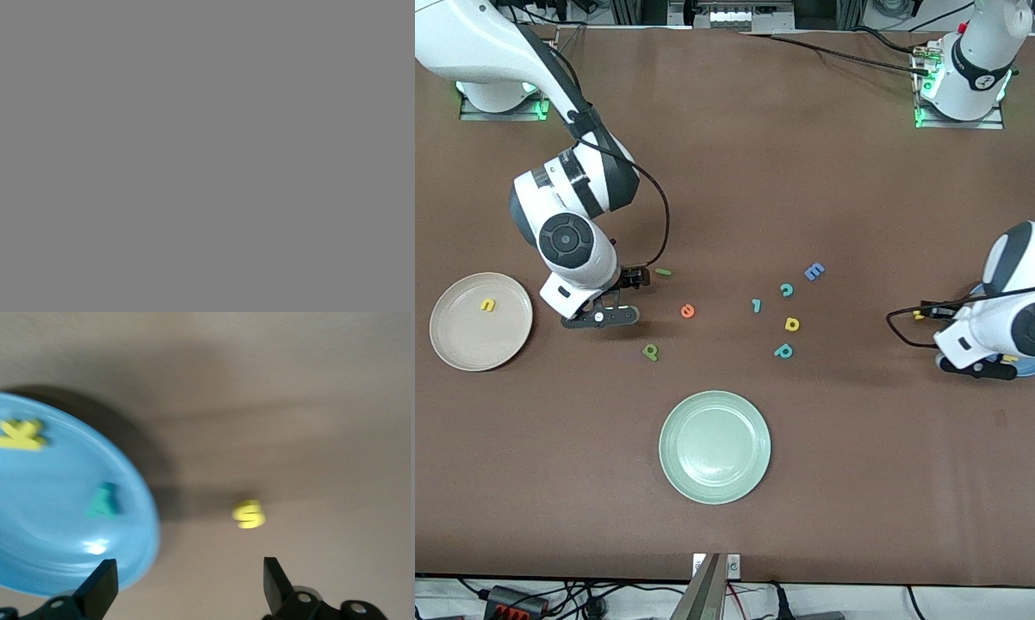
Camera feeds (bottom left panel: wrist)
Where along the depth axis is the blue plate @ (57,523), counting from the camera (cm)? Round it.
About 23 cm.
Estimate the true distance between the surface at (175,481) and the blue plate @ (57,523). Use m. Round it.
About 0.12 m.
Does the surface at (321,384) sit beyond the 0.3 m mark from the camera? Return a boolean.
False
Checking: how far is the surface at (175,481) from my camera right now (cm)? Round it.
About 20 cm.
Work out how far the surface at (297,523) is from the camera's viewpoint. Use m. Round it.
About 0.22 m.
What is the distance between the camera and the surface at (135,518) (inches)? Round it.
About 9 in.
